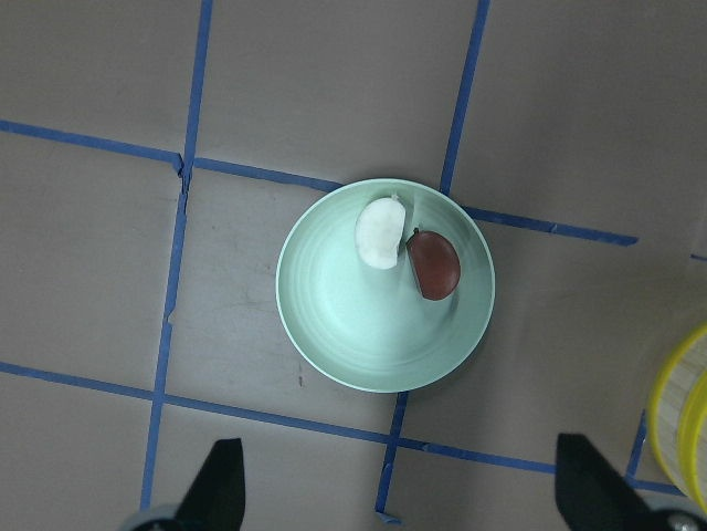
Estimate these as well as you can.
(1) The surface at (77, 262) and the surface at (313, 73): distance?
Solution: 29.1cm
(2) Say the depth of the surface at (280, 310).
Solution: 47.2cm
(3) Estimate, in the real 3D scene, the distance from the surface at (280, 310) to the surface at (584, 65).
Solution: 35.2cm
